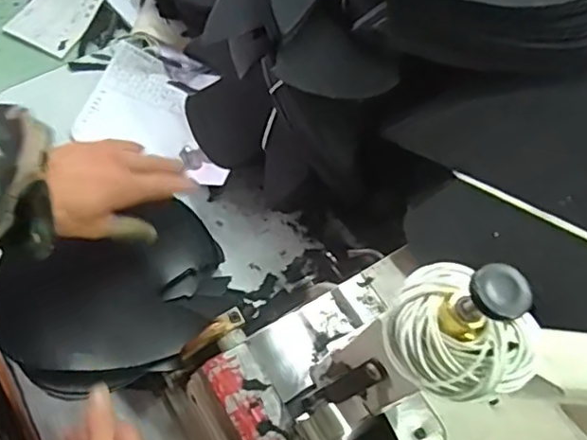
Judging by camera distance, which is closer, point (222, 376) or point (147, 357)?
point (222, 376)

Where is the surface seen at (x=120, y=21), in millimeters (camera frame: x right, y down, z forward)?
(-231, -266, 733)

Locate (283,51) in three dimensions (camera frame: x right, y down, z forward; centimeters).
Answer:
(-0.8, -13.1, 44.0)

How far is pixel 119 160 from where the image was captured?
0.448 metres

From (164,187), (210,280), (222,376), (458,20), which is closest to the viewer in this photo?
(458,20)

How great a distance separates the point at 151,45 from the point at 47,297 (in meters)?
0.361

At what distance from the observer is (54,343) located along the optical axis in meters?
0.469

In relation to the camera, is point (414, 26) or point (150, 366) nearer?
point (414, 26)

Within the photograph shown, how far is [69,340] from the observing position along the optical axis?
474 millimetres

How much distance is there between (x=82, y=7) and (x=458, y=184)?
0.564 meters

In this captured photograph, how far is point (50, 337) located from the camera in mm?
472

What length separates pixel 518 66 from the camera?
410mm

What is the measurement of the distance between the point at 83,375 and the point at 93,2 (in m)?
0.517

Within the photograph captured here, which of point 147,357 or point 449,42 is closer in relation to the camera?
point 449,42

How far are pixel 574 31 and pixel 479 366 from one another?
0.838 ft

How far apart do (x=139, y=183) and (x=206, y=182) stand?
182 millimetres

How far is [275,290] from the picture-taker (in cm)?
61.4

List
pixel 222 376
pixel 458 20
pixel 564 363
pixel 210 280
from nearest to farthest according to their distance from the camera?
1. pixel 564 363
2. pixel 458 20
3. pixel 222 376
4. pixel 210 280

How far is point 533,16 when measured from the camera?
0.382 meters

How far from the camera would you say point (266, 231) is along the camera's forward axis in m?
0.638

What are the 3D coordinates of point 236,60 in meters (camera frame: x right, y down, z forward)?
(-0.050, -0.138, 0.487)

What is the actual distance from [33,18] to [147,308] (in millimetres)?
473

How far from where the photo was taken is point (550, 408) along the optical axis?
449 mm
